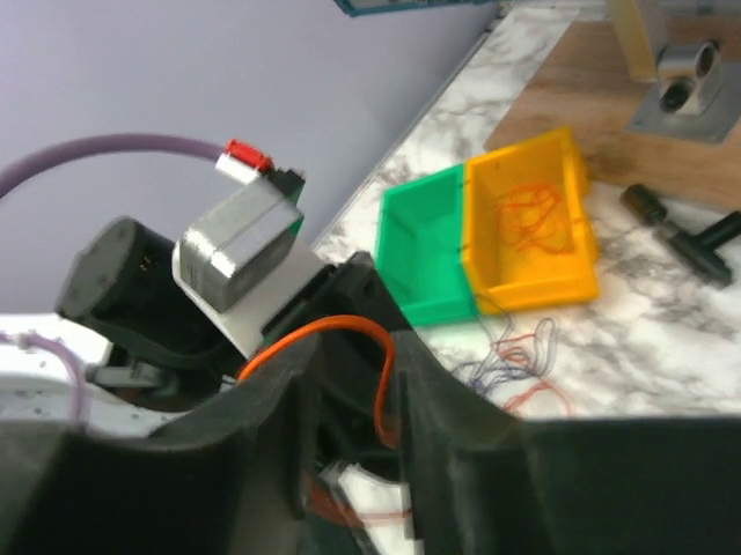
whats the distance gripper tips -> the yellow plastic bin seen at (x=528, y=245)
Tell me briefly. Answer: approx 0.427 m
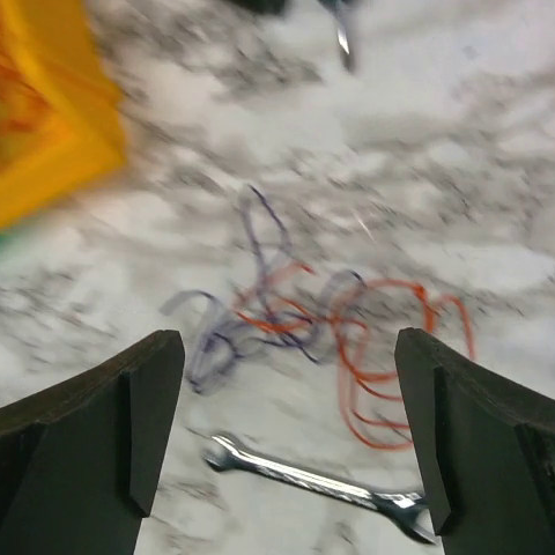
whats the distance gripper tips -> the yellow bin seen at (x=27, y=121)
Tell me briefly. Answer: approx 0.296 m
